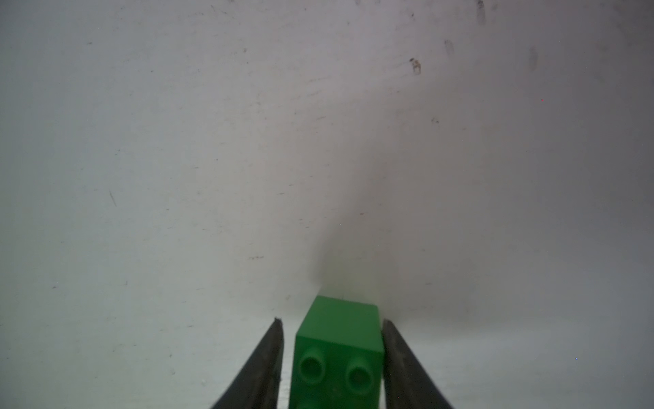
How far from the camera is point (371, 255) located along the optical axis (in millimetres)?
118

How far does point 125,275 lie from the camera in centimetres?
13.5

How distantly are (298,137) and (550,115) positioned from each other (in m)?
0.12

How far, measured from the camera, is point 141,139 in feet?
0.45

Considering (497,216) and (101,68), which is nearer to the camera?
(497,216)

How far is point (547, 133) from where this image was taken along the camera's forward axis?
0.11 m

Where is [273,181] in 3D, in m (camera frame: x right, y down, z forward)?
(-0.030, -0.011, 0.126)

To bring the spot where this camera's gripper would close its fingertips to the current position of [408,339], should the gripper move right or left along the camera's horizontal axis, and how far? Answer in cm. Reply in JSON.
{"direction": "right", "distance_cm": 4.0}

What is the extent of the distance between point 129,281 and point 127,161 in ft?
0.22

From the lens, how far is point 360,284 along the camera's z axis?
118 mm

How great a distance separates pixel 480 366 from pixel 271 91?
169mm

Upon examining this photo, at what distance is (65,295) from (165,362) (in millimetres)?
75

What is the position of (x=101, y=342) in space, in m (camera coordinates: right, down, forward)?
(-0.134, 0.077, 0.136)

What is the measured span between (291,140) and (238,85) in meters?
0.04

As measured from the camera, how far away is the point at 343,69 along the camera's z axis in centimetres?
12.4

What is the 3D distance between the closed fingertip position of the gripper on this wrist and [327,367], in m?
0.02

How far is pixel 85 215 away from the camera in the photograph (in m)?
0.14

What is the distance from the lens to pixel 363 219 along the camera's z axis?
0.390 feet

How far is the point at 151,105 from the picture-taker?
0.14m

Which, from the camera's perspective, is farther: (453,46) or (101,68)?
(101,68)

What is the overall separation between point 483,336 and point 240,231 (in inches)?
5.23

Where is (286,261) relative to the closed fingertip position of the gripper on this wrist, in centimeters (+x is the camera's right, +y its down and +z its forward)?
(-2.3, -2.2, 2.8)

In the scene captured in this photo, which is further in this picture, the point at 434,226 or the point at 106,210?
the point at 106,210

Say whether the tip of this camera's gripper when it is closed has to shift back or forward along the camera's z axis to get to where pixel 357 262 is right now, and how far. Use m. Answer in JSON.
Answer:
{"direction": "forward", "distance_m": 0.023}

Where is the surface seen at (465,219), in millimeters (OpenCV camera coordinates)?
(68, 7, 113)
